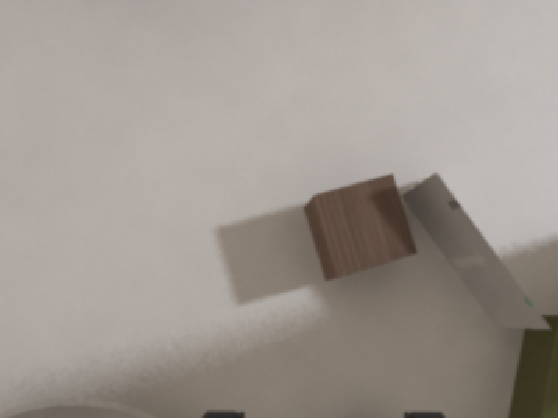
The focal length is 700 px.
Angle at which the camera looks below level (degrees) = 80 deg
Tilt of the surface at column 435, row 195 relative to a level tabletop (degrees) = 90 deg
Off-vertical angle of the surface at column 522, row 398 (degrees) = 0 deg
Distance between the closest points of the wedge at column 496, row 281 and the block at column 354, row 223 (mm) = 12 mm
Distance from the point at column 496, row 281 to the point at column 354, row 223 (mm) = 72 mm
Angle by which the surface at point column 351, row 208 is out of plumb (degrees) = 90 deg
